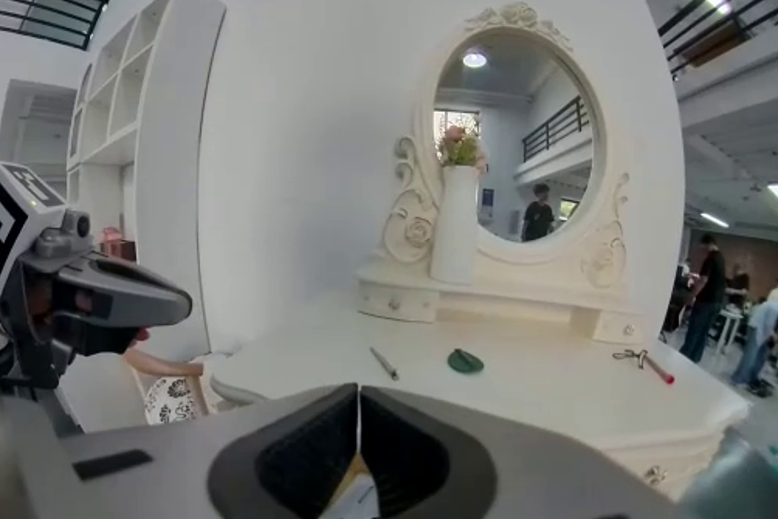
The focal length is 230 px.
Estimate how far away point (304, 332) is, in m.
0.42
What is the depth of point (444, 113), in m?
0.50
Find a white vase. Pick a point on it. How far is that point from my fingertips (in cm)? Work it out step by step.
Where the fingertips would meet: pixel (353, 385), depth: about 10.7 cm
White vase: pixel (456, 236), depth: about 45.5 cm
Forward = object depth - fingertip depth = 45.5 - 10.7 = 34.8 cm
Right of the fingertips: about 18.7 cm
Down from the fingertips: about -13.2 cm
Total distance = sqrt(forward^2 + right^2 + down^2) = sqrt(34.8^2 + 18.7^2 + (-13.2)^2) = 41.7 cm
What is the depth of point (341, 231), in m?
0.64
